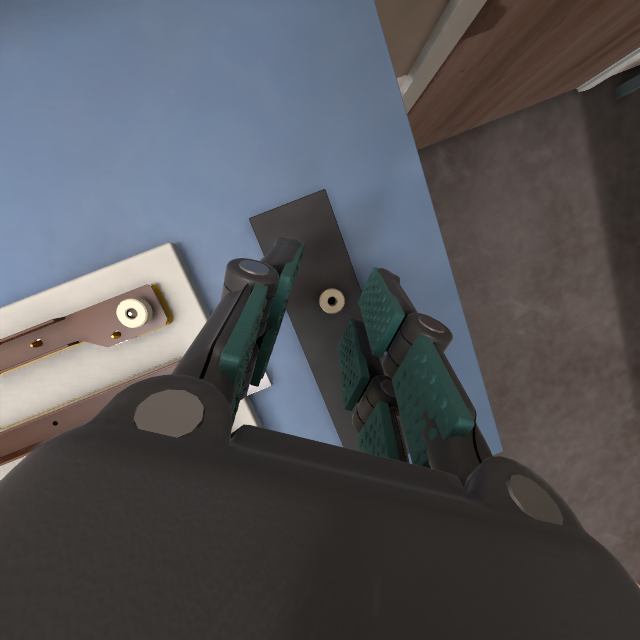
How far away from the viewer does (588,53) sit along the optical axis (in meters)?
0.687

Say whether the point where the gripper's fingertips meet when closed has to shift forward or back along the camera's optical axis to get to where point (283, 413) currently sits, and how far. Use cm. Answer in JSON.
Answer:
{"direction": "forward", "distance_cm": 10.6}

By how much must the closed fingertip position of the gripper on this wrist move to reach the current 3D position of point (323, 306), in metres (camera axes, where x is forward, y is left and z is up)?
(0.083, -0.002, 0.009)

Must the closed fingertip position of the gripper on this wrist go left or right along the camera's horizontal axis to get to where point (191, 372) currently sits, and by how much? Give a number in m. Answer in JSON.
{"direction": "left", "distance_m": 0.024}

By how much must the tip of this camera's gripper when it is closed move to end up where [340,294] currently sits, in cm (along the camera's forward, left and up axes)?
(8.2, -1.4, 1.8)

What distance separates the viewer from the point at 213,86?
0.627 ft

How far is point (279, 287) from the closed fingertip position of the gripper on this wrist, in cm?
4.1

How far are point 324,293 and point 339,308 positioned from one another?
0.053 ft

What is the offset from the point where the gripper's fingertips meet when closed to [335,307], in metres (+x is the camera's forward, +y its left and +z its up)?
(0.083, -0.011, 0.008)

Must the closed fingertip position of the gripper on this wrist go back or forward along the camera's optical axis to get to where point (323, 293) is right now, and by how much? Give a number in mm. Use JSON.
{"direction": "forward", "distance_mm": 81}

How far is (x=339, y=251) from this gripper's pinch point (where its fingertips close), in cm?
9.9

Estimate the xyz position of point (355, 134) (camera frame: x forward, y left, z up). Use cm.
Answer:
(20.4, -2.6, 13.4)

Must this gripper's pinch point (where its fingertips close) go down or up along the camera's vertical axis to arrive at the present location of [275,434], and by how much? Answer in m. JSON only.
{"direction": "down", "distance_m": 0.019}

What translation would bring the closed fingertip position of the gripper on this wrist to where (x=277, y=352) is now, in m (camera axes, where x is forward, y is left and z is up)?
(0.097, 0.035, -0.027)

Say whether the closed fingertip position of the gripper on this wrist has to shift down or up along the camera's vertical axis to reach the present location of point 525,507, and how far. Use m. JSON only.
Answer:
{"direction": "down", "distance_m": 0.029}

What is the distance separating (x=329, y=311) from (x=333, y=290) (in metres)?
0.016

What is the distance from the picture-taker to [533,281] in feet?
3.550

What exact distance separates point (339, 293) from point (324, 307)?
15 millimetres

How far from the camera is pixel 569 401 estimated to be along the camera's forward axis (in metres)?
1.185

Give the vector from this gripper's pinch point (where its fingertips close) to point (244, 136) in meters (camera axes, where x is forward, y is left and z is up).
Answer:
(0.069, 0.054, 0.127)
